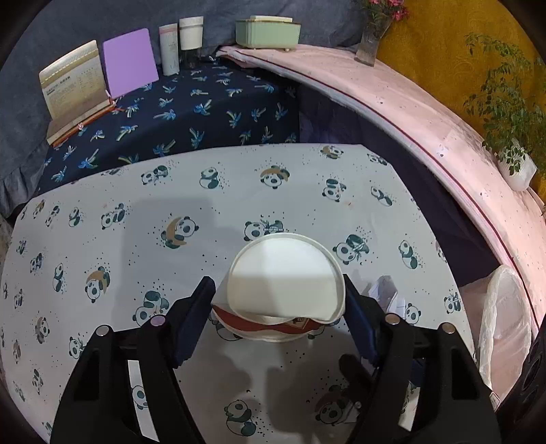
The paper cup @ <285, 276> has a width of 5.0cm.
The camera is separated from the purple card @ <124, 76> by 39.2cm.
